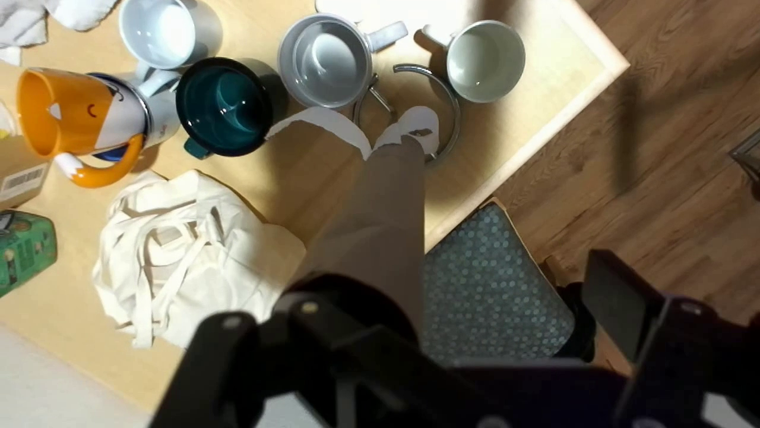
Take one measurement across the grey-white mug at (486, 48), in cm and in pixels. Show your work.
Physical size ~ 7.9 cm
Edge pixels: (447, 70), (516, 32)
Apparent size = sqrt((516 - 447)**2 + (70 - 32)**2) = 79 px
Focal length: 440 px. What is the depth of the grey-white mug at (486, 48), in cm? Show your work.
Depth = focal length * physical size / apparent size = 440 * 7.9 / 79 = 44.0 cm
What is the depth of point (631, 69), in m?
1.21
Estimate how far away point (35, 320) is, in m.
0.68
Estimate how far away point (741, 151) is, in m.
1.28
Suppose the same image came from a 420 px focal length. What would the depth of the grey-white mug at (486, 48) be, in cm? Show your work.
Depth = focal length * physical size / apparent size = 420 * 7.9 / 79 = 42.0 cm
